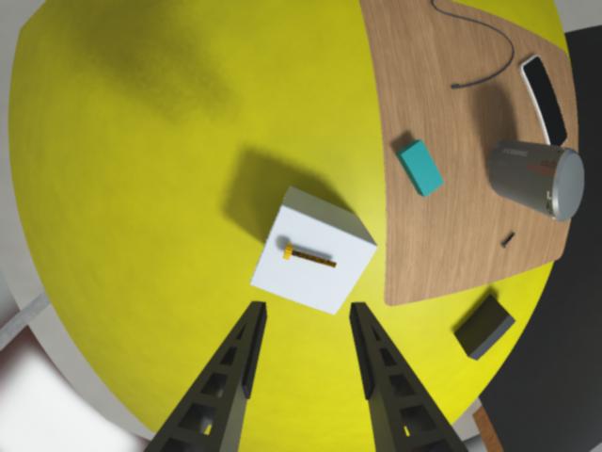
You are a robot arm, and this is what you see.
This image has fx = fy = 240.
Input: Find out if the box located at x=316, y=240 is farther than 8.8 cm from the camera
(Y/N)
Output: Y
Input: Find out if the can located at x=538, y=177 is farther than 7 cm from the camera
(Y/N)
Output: Y
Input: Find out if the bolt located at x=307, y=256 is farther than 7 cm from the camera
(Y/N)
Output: Y
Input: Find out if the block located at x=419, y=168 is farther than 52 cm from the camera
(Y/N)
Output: N
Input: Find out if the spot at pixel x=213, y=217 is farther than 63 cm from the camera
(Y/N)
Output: N
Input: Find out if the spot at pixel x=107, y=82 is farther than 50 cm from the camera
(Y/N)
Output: N
